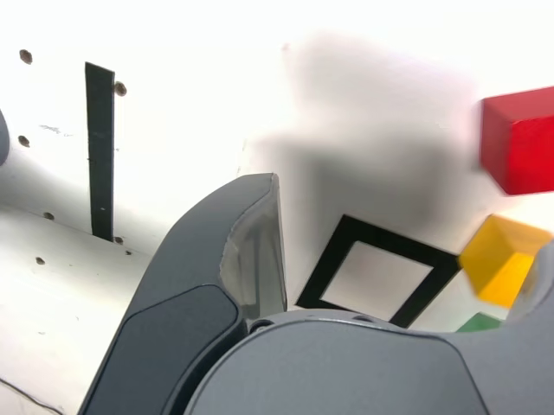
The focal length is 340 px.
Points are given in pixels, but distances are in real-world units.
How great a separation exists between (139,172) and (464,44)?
8.63 inches

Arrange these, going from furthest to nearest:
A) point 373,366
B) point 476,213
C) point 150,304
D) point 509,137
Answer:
1. point 476,213
2. point 509,137
3. point 150,304
4. point 373,366

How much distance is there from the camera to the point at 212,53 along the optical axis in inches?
7.65

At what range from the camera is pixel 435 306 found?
0.270 m

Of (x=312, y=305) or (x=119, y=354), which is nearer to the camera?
(x=119, y=354)

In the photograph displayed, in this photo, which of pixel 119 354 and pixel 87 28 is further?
pixel 87 28

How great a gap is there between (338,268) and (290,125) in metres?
0.120

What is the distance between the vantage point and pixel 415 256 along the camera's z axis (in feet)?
0.809

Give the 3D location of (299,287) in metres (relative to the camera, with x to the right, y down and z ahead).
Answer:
(0.021, 0.067, 0.284)

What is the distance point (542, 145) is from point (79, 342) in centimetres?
47.4

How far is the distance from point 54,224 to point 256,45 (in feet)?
0.781

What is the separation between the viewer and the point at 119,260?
0.307 metres

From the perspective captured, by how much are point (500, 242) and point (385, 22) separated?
0.470ft

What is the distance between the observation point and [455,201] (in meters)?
0.217

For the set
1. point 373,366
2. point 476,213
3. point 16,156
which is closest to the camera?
point 373,366

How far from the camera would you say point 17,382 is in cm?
49.4

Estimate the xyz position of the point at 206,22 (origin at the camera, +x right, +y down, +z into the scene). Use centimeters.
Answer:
(-3.8, -10.3, 18.6)

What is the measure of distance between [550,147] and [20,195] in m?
0.367

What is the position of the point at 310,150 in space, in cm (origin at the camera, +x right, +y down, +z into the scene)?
(2.3, -3.7, 21.6)

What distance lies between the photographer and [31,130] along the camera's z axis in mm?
246

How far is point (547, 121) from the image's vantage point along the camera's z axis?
0.147 m

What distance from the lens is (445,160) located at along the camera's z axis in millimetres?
204

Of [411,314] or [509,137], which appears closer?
[509,137]
